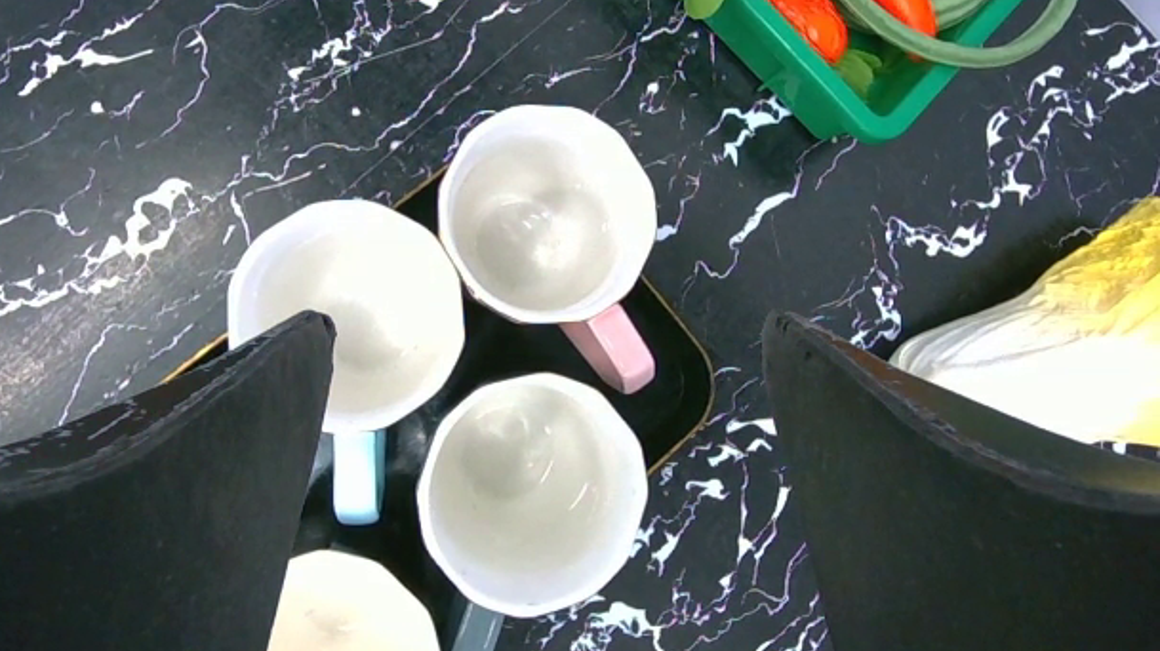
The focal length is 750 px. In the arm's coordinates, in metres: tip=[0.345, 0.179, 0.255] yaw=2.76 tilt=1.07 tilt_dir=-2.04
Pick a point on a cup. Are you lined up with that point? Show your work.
Cup: at (547, 200)
Where the gripper would land, going straight down: (477, 367)
Gap right in the image ≈ 0.021 m
Gap up in the image ≈ 0.063 m
Image right, in the arm's axes = (cos(yaw), sin(yaw)) = (cos(2.76), sin(2.76)) = (-0.928, 0.372)
Image up, in the arm's axes = (-sin(yaw), cos(yaw)) = (-0.372, -0.928)
Move = gap right · image right + gap up · image up = 0.021 · (-0.928, 0.372) + 0.063 · (-0.372, -0.928) = (-0.043, -0.051) m
Goal = tip + move = (0.345, 0.179) + (-0.043, -0.051) = (0.302, 0.128) m
Distance to move = √((-0.043)² + (-0.051)²) = 0.067 m
Lined up (within 0.02 m)? 0.067 ≥ 0.02, so no
